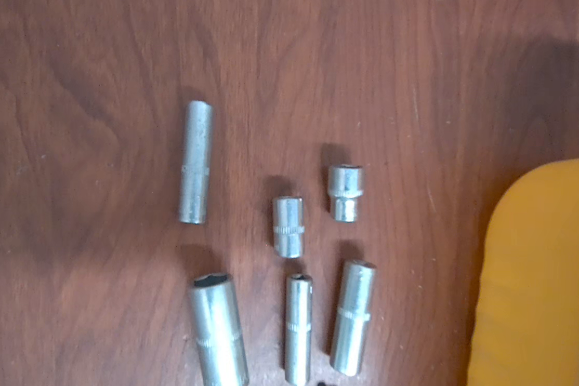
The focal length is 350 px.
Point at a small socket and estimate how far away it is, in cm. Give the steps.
Pixel: (346, 177)
Edge pixels: (345, 164), (345, 222)
Span in pixels = 222 - 164 = 58 px
Physical span: about 2.4 cm
Depth = focal length * physical span / span in pixels = 350 * 2.4 / 58 = 14.5 cm
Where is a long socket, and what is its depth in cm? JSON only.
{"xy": [194, 195], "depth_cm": 14.7}
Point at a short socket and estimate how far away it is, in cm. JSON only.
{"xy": [287, 205], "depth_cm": 15.2}
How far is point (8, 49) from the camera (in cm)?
13.9
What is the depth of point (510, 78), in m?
0.181
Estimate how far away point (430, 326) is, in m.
0.182
